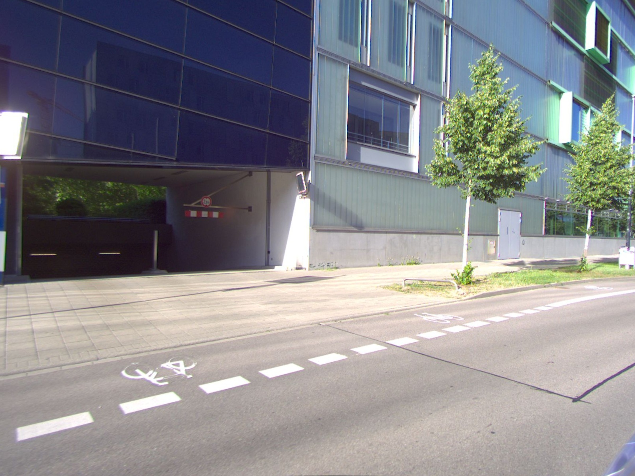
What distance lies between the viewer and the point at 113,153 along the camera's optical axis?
9828 millimetres

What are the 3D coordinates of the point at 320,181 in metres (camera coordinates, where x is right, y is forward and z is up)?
(0.13, 13.80, 1.90)

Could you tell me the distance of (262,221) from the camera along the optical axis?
15.5 meters

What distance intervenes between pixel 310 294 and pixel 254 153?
503cm

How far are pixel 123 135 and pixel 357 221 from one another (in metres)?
8.17

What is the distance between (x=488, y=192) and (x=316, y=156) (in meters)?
5.76

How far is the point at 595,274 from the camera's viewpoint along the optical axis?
615 inches

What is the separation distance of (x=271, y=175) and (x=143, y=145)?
17.7 ft

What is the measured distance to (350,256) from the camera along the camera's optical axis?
1456 cm

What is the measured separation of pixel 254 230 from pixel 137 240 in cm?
1135

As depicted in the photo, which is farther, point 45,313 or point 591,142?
point 591,142

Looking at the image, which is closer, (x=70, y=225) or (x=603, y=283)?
(x=603, y=283)

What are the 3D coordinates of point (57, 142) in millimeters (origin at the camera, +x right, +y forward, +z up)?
(-5823, 9114, 2053)

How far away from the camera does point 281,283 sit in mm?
10425

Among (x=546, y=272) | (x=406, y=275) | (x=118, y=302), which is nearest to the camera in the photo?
(x=118, y=302)

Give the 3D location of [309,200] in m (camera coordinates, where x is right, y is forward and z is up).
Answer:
(-0.26, 13.45, 1.23)

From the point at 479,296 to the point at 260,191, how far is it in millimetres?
9092

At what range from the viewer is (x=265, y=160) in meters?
12.3

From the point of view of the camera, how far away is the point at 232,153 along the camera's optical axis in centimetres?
1168

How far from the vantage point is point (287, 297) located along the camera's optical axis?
8720 mm

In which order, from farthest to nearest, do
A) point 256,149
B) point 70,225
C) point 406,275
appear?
point 70,225 > point 406,275 > point 256,149

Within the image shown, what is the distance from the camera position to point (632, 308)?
8.41 m
